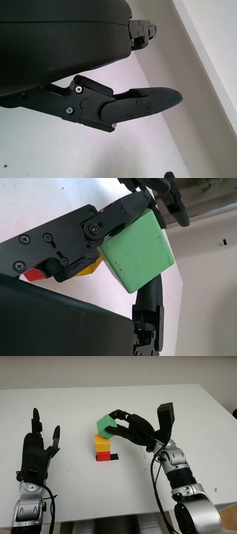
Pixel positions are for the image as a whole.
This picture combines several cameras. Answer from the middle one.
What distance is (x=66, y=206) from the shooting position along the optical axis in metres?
0.305

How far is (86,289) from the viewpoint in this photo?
0.310 m

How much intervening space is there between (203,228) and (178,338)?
2.736 ft

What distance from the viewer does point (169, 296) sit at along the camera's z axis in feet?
2.306

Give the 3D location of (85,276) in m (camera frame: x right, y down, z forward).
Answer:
(-0.054, 0.016, 0.314)

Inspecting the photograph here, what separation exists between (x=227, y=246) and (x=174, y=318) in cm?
59.9

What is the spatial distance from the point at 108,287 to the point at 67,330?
0.300 metres

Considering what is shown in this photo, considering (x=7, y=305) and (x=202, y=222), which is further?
(x=202, y=222)

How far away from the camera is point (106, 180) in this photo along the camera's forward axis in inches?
17.34

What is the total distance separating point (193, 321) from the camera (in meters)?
0.753

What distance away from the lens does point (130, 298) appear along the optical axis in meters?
0.431

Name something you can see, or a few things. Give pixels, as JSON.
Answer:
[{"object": "green block", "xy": [138, 250]}]

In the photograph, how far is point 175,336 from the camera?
26.66 inches

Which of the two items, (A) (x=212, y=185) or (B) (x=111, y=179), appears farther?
(A) (x=212, y=185)

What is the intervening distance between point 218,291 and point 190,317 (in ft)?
0.616

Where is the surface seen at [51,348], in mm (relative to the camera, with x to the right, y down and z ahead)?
(-21, 26, 60)

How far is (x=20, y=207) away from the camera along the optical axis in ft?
0.765

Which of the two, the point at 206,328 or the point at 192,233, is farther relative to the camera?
the point at 192,233
